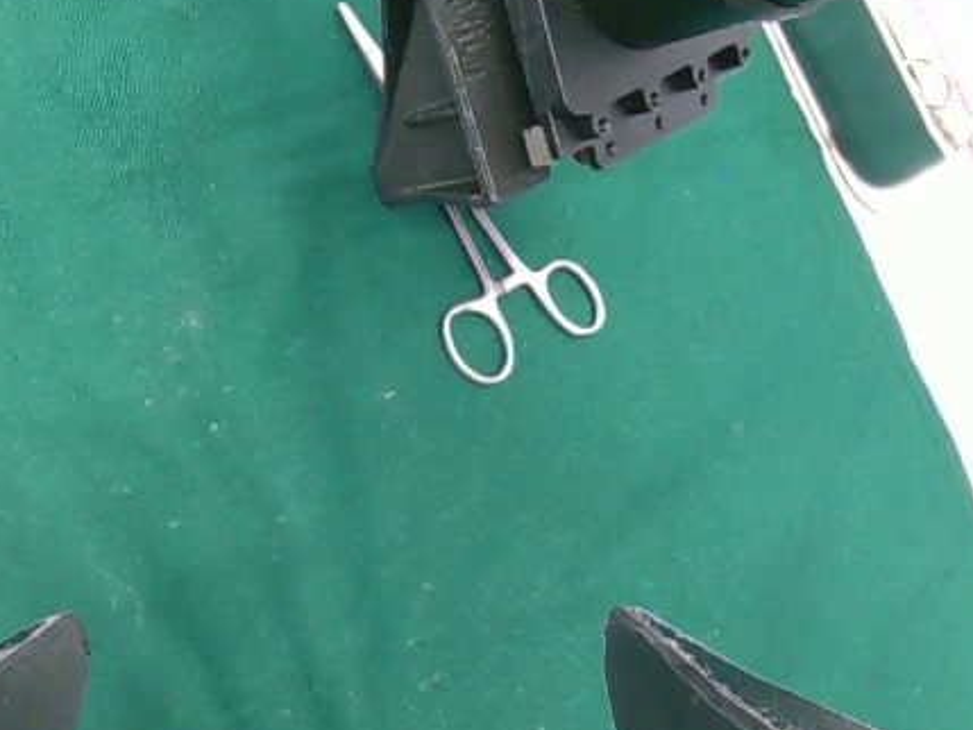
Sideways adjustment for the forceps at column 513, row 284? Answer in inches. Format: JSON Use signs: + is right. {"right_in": 1.9}
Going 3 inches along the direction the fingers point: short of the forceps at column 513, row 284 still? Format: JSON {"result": true}
